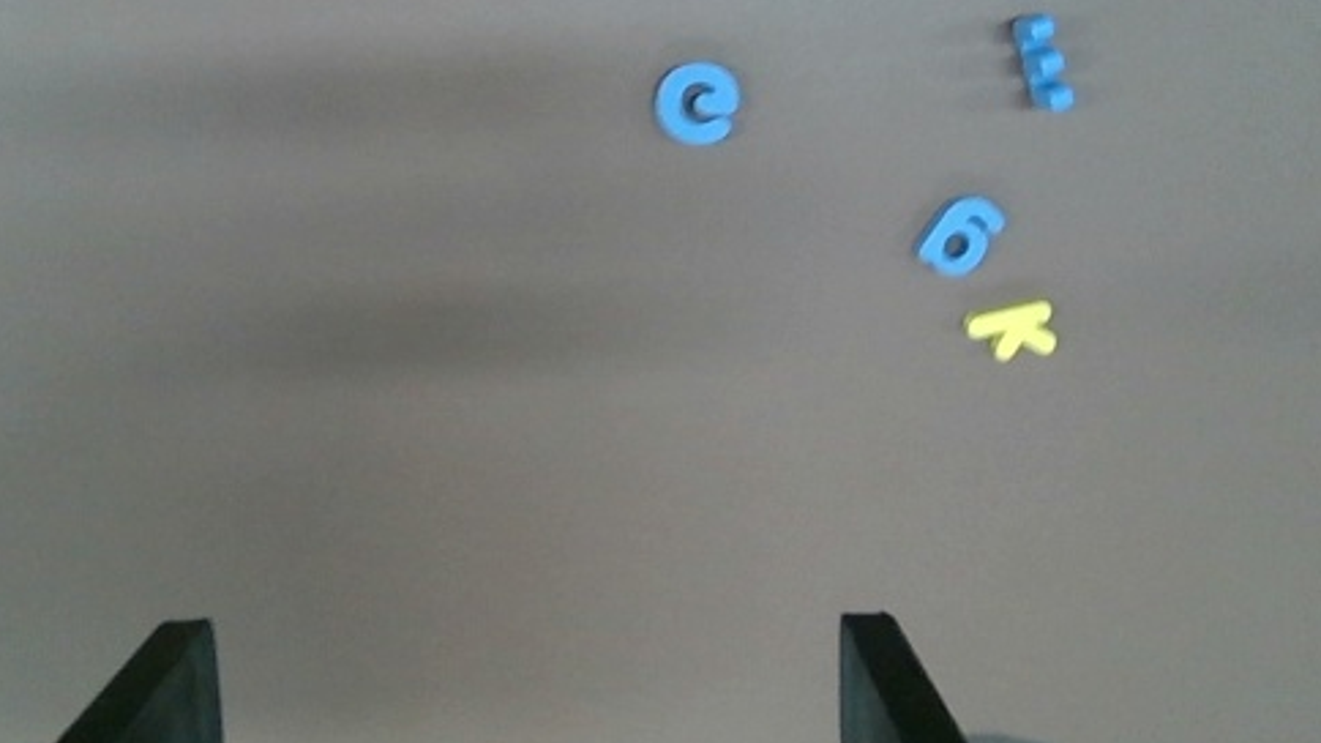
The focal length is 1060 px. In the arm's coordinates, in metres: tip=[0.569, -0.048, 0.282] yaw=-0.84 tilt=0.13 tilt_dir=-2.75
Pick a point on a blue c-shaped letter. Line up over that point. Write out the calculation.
Blue c-shaped letter: pixel (694, 94)
Where the gripper would land: (596, 233)
Offset right in the picture ≈ 0.040 m
Offset up in the picture ≈ 0.057 m
Picture right, in the arm's axes = (cos(yaw), sin(yaw)) = (cos(-0.84), sin(-0.84)) = (0.667, -0.745)
Picture up, in the arm's axes = (-sin(yaw), cos(yaw)) = (0.745, 0.667)
Move = offset right × picture right + offset up × picture up = 0.040 × (0.667, -0.745) + 0.057 × (0.745, 0.667) = (0.069, 0.008) m
Goal = tip + move = (0.569, -0.048) + (0.069, 0.008) = (0.638, -0.040) m
Distance to move = √(0.069² + 0.008²) = 0.069 m
Lined up before moving (within 0.02 m)? 0.069 ≥ 0.02, so no
